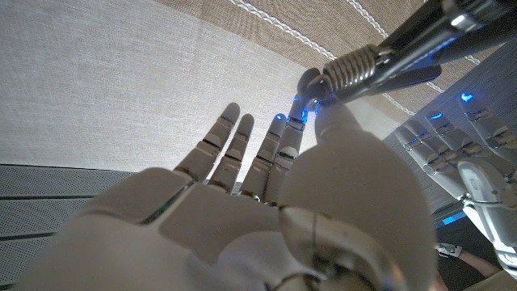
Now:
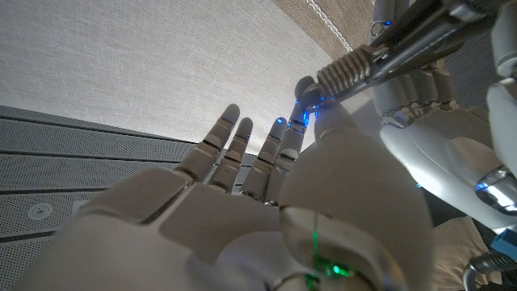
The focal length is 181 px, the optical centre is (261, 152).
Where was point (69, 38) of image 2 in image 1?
[138, 114]
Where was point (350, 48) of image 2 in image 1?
hidden
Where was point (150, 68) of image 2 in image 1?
[194, 126]
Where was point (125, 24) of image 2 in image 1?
[178, 99]
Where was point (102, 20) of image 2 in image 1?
[162, 99]
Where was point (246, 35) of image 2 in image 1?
[273, 91]
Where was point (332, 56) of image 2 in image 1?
hidden
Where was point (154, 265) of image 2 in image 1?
on the gripper
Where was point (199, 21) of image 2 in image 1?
[234, 87]
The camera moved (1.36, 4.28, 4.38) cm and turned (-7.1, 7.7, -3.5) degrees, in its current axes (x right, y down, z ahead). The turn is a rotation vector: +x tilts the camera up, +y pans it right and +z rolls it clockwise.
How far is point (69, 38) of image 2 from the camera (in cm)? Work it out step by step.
Match in image 1: (138, 114)
Lens distortion: small, but non-square pixels can throw off triangulation
Depth by eye ~ 34.8 cm
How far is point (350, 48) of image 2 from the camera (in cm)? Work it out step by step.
Match in image 1: hidden, so can't triangulate
Depth by eye ~ 54.7 cm
